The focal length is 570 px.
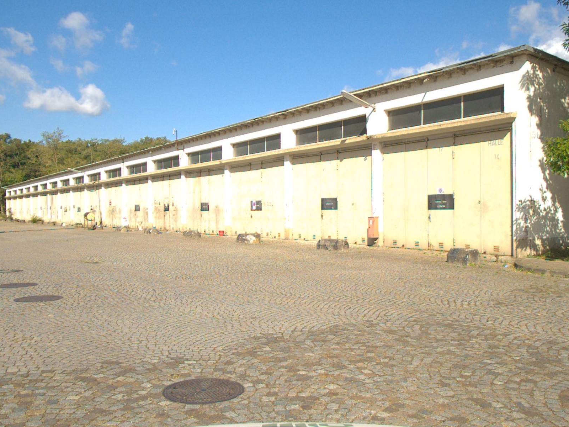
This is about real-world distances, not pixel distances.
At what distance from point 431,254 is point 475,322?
993cm

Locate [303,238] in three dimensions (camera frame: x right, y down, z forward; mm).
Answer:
(832, 1067, 25708)

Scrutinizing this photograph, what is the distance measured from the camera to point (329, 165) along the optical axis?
24053mm

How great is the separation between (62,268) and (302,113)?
13028 millimetres

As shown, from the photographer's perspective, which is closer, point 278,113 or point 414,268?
point 414,268

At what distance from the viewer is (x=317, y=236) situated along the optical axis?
24789 mm

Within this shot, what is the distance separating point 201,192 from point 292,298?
2475cm

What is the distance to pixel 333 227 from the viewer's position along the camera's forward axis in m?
23.9

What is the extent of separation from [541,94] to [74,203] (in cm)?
5331

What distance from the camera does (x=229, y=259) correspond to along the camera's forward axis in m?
17.9

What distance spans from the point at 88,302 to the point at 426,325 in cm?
579

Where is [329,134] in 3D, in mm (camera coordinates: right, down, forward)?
(1886, -3177, 24218)

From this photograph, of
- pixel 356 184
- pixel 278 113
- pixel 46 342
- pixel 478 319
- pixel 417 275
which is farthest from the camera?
pixel 278 113

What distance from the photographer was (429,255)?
17527 mm

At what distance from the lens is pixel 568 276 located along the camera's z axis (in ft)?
43.4

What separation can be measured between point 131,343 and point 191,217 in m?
29.4

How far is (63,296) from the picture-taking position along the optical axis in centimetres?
1054

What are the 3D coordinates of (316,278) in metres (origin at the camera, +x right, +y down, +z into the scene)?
(0.73, 1.40, 13.08)

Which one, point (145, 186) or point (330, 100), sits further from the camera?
point (145, 186)

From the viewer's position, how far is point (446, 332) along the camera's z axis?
24.3ft

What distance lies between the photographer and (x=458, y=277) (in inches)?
514

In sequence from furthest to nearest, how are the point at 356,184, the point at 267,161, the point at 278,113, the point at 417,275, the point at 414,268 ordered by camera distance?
the point at 267,161, the point at 278,113, the point at 356,184, the point at 414,268, the point at 417,275

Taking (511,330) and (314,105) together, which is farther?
(314,105)
